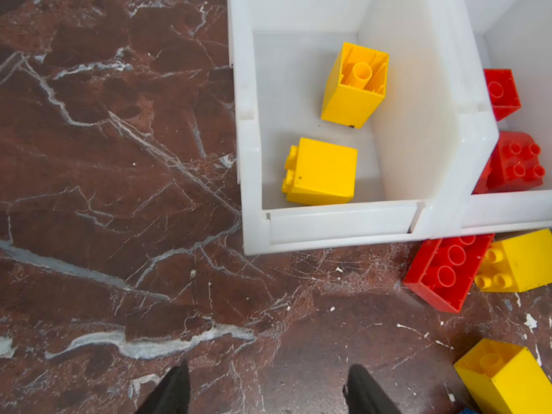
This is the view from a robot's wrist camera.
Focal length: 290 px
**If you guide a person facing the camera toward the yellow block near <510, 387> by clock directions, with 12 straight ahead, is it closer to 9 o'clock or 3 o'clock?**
9 o'clock

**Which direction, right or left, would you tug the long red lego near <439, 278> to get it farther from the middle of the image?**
Right

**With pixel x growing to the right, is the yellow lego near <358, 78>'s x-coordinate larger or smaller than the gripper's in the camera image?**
Larger

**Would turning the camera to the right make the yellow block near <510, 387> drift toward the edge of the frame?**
No

